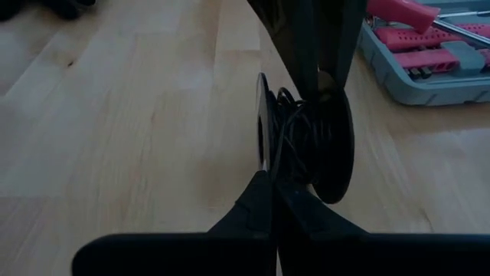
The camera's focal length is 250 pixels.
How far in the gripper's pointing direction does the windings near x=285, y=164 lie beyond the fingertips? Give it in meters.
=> Roughly 0.006 m
